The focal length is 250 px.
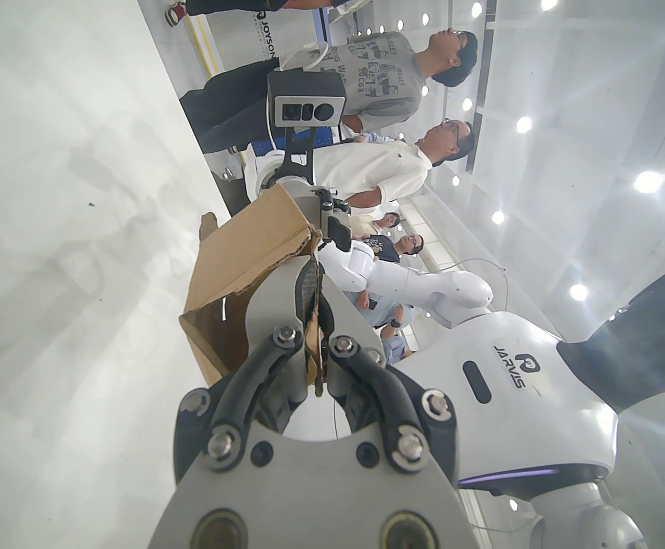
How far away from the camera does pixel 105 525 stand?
195mm

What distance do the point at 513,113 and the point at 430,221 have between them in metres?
2.486

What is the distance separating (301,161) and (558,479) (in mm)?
548

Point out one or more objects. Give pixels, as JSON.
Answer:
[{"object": "carton", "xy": [244, 260]}]

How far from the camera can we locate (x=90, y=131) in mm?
269

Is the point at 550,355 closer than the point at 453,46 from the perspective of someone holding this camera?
Yes

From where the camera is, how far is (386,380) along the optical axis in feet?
0.243

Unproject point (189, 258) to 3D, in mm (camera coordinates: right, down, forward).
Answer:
(-230, -38, 444)

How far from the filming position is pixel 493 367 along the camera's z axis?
37.9 cm

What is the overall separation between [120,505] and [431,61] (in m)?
1.727

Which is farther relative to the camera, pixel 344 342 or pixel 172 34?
pixel 172 34

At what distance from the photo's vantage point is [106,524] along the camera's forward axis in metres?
0.196

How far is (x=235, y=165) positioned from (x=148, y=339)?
2445 millimetres

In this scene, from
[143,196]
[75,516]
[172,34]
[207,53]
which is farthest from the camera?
[207,53]

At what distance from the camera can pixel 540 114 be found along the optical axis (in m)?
2.505

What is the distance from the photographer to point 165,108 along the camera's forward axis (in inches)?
17.08

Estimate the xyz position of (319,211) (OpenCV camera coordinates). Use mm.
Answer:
(1, -63, 234)

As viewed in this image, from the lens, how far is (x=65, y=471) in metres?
0.179
